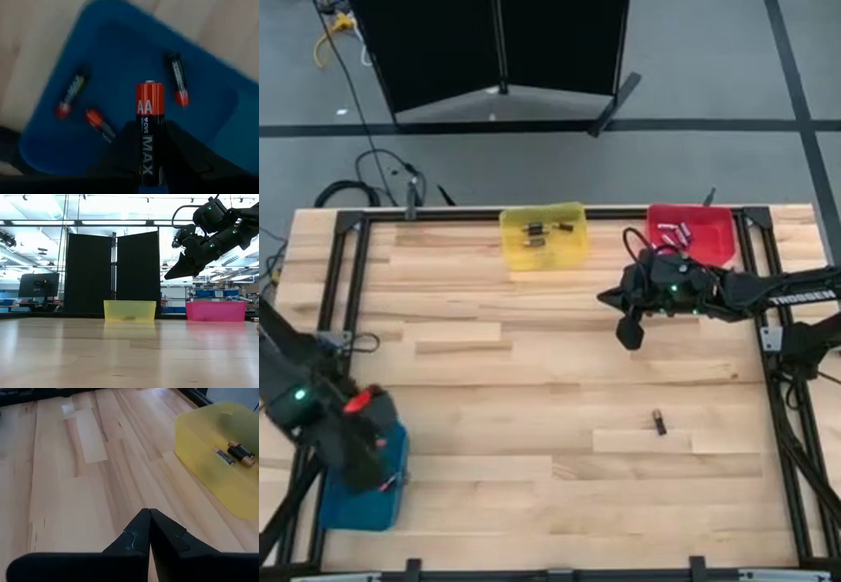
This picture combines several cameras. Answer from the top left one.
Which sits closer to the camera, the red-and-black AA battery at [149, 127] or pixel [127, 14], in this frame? The red-and-black AA battery at [149, 127].
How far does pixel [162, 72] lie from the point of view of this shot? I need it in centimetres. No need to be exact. About 21 centimetres.
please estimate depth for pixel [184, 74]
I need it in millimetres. About 212 millimetres.
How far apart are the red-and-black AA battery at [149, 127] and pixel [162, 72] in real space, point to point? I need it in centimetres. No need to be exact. About 12 centimetres.
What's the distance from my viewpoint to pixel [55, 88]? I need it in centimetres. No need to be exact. About 20 centimetres.
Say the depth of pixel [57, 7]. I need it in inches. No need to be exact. About 7 inches.
